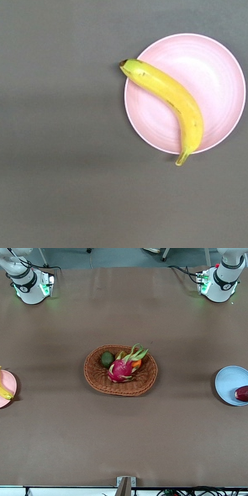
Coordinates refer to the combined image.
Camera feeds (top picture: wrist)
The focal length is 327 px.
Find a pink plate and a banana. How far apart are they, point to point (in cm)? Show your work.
Pink plate: pixel (218, 81), depth ≈ 53.9 cm
Banana: pixel (170, 102), depth ≈ 51.7 cm
Gap in the image plane ≈ 9.0 cm
Depth gap = 53.9 − 51.7 = 2.2 cm
Straight-line distance = √(gap in the image plane² + depth gap²) = √(9.0² + 2.2²) = 9.3 cm
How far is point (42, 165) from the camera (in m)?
0.595
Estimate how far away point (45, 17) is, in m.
0.527
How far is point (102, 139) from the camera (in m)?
0.579
